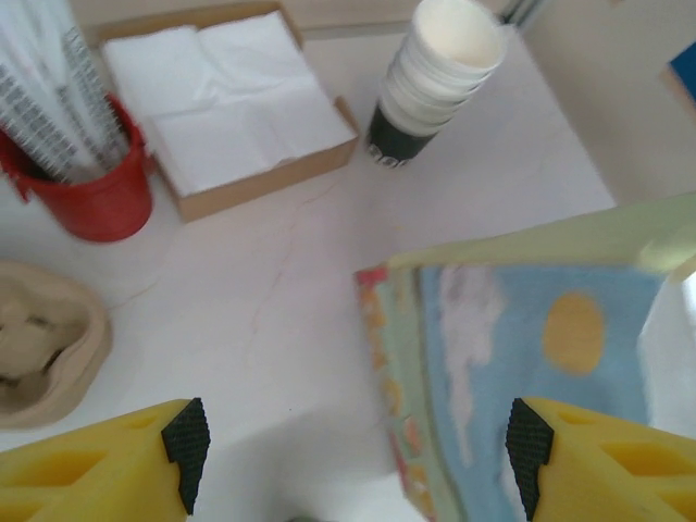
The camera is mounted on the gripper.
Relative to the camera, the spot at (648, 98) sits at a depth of 0.597 m.
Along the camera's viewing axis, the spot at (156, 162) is 0.424 m out.
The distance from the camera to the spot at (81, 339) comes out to 0.307 m.
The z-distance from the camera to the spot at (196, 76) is 0.456 m.
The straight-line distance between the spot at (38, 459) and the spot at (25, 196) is 0.349 m.
